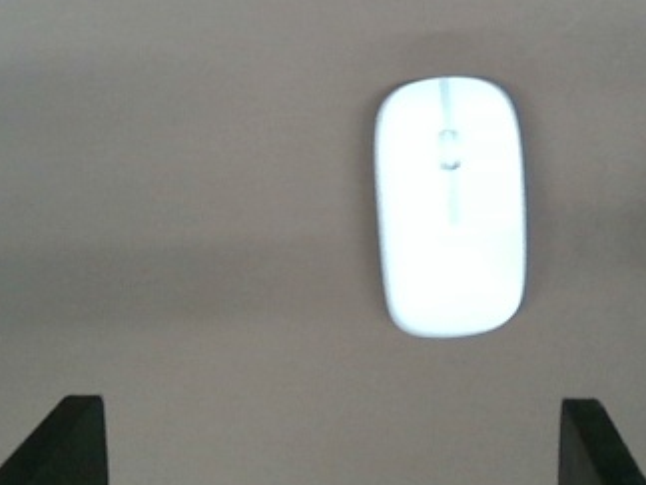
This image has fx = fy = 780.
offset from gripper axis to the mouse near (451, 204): Right: 1.5 in, then up: 1.1 in.
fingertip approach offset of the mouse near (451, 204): 5.8 in.
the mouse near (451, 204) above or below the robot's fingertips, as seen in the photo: Above.
